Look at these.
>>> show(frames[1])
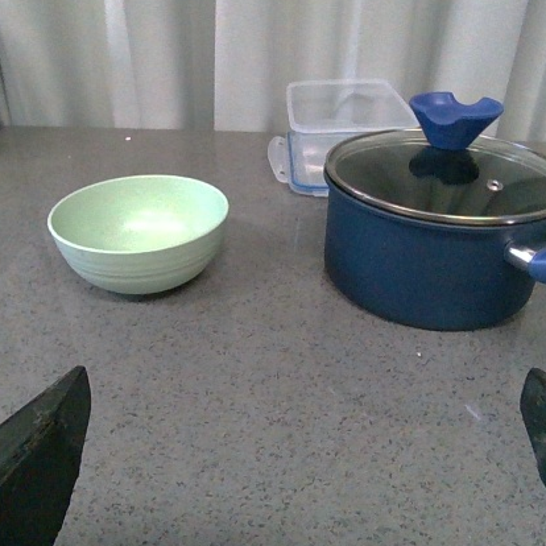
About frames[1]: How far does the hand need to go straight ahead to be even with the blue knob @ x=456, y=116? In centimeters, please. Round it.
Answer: 27
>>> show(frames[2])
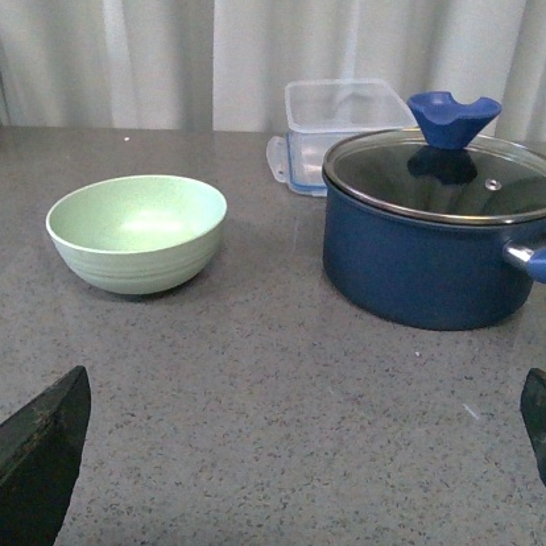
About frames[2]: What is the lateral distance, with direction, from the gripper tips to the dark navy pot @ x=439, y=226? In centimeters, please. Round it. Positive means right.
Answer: +10
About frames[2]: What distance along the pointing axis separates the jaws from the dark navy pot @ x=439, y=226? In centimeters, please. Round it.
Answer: 21
